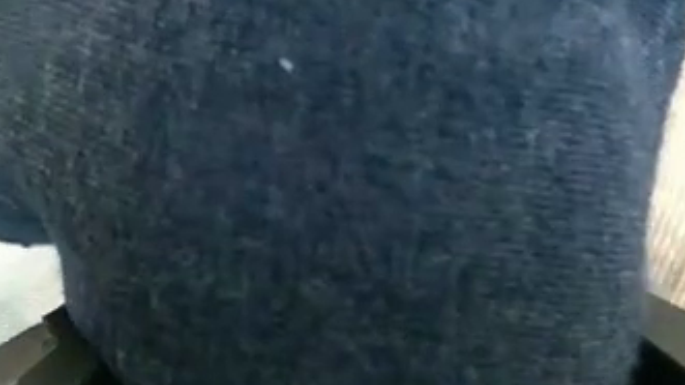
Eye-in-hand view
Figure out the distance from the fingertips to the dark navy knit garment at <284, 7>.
60 millimeters.
